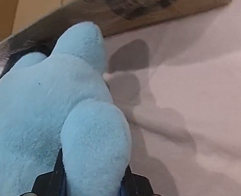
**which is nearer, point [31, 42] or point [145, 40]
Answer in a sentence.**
Point [145, 40] is the nearer one.

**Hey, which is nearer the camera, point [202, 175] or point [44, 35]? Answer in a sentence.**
Point [202, 175] is closer.

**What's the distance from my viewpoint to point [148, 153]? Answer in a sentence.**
I'd say 13.0 cm.

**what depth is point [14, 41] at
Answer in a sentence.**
Its depth is about 23.9 cm.

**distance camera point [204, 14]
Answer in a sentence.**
I'd estimate 14.8 cm.

